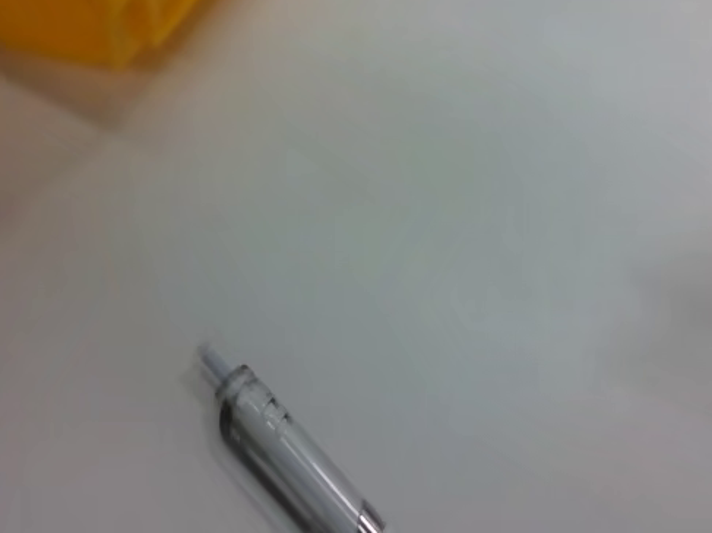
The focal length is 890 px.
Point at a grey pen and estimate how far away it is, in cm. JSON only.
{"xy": [268, 441], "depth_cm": 21.6}
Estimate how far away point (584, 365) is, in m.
0.233
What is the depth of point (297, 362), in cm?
23.0
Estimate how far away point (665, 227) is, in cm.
25.7
